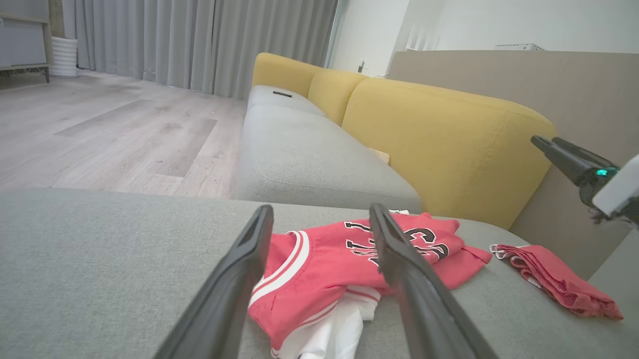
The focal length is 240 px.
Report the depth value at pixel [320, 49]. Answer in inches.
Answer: 133.2 in
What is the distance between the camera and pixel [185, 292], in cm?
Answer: 23.3 cm
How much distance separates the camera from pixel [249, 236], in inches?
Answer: 3.4 in
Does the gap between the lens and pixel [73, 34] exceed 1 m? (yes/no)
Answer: Yes
